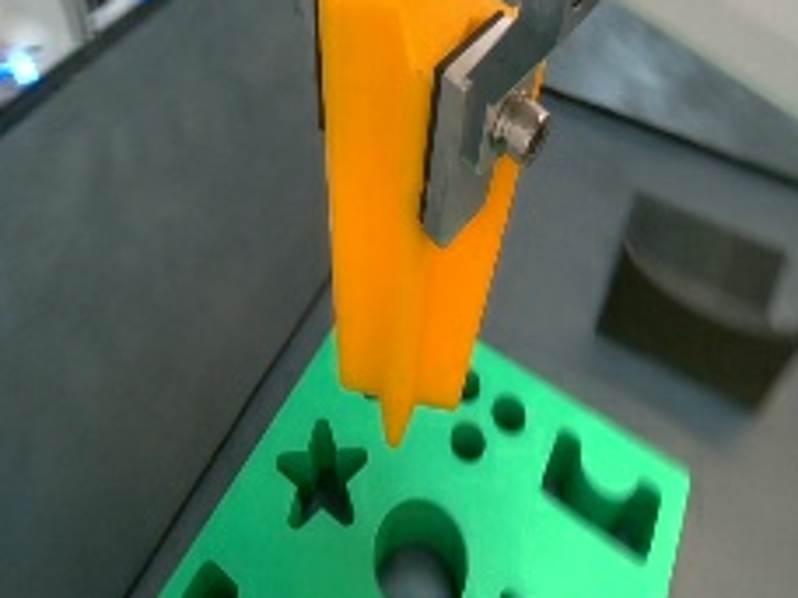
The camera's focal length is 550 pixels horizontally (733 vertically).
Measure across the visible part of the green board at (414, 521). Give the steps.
Actual span ≈ 27.1 cm
Edges: (208, 521), (680, 521)
Apparent span = 680 − 208 = 472 px
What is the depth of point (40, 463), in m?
0.321
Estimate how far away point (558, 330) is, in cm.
44.4
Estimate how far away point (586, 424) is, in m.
0.343
